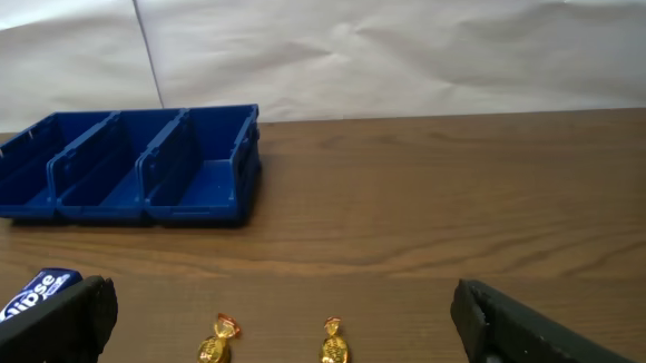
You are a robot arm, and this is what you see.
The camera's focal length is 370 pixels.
Q: Which thirds line could the blue pack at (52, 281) reach without crossing the centre of the frame: right or left?
A: left
Q: Is the blue pack's pixel x-coordinate less than half the image width?
A: yes
Q: Which side should I shove the blue tray at (179, 143) from, right or left, so it slides out of the frame across the more distant side edge?
A: left
